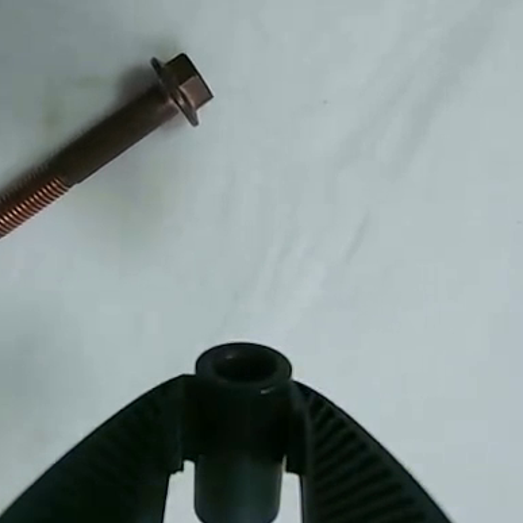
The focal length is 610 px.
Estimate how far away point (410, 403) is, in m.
0.204
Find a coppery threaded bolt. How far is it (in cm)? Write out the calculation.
Position in the image: (183, 92)
Edge pixels: (24, 222), (197, 72)
Size in the image = √((197 - 24)² + (222 - 72)²) = 229 px
Real size ≈ 6.2 cm
Depth = focal length × real size / size in the image = 610 × 6.2 / 229 = 16.5 cm
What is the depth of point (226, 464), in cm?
12.8
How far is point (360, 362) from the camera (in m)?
0.197
